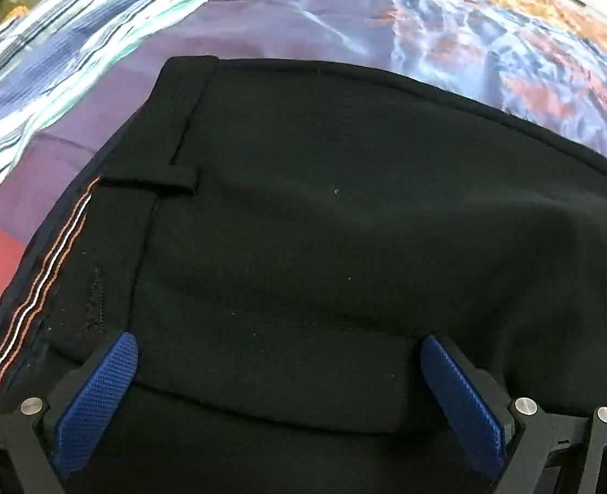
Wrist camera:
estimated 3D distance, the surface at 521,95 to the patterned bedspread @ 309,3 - 22 centimetres
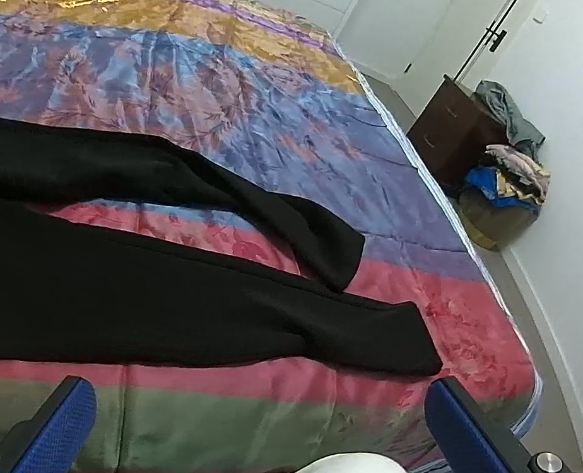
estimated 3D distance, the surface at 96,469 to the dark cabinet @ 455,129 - 214 centimetres
